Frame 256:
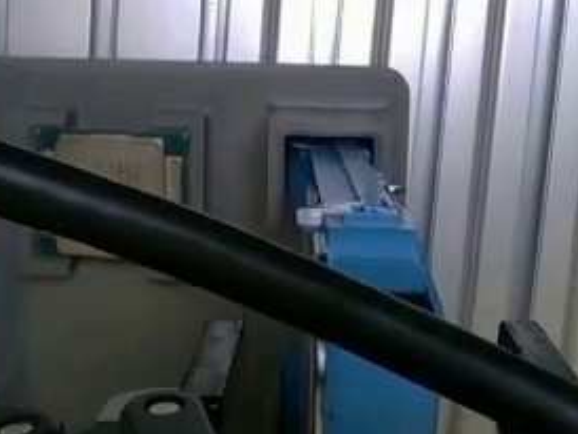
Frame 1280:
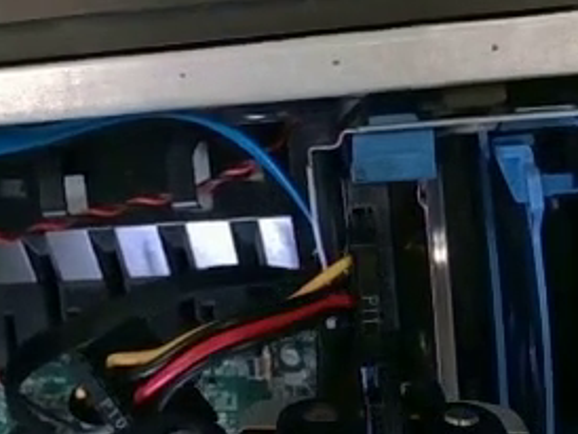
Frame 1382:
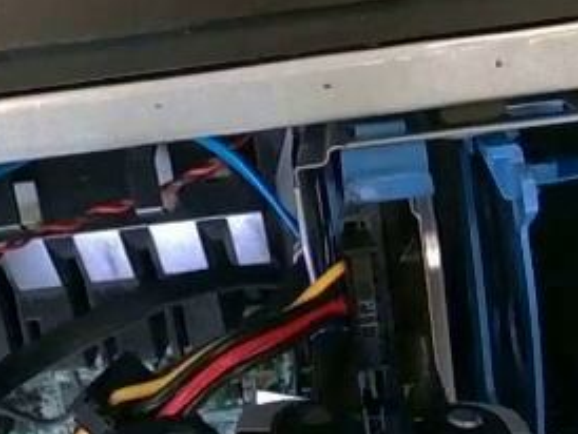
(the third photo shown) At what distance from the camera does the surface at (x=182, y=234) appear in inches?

Looks like 8.7 inches.

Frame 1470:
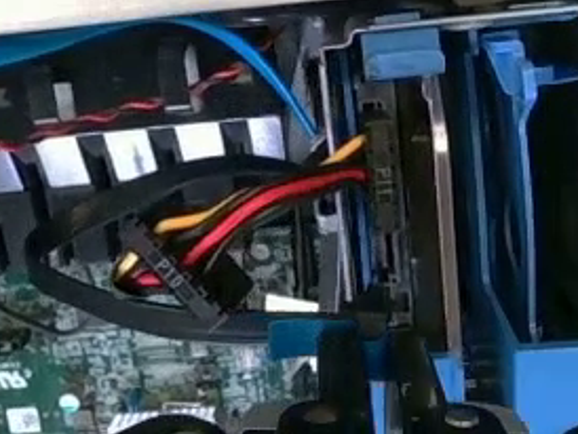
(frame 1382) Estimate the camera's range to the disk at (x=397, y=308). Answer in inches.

It's roughly 6.7 inches from the lens.

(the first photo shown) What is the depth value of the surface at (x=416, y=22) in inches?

The camera is 11.4 inches from the surface at (x=416, y=22).

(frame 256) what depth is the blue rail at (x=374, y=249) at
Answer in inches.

5.5 inches or so.

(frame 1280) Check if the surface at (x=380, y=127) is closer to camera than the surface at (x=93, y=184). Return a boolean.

true

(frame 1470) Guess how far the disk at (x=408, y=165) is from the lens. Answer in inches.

About 7.2 inches from the camera.

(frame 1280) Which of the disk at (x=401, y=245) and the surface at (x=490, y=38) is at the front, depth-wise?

The surface at (x=490, y=38) is closer.

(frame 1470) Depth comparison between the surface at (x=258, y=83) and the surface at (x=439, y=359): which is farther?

My answer is the surface at (x=258, y=83).

